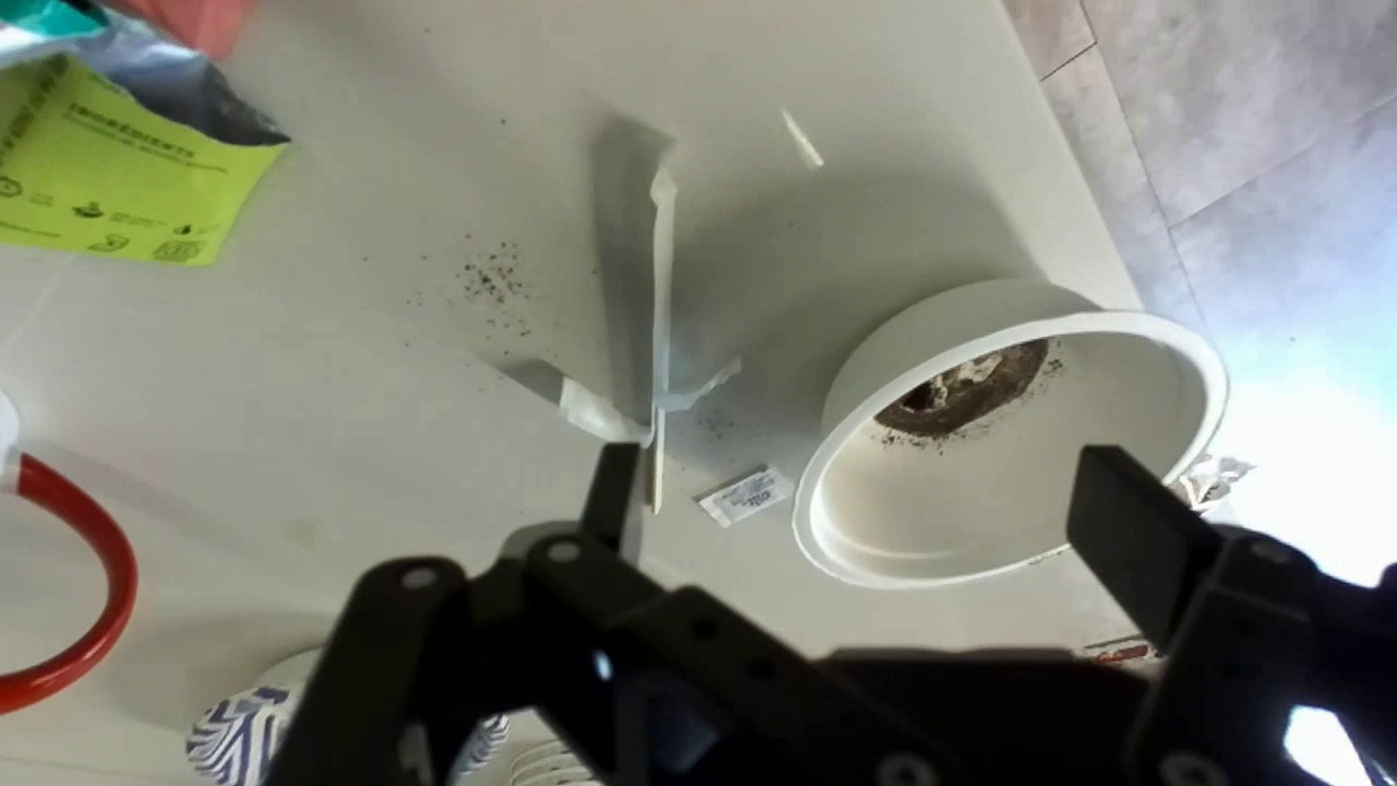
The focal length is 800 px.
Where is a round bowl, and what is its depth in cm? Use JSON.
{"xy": [929, 511], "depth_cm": 34.7}
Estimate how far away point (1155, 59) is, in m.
1.20
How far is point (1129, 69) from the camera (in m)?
1.21
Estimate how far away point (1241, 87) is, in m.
1.26
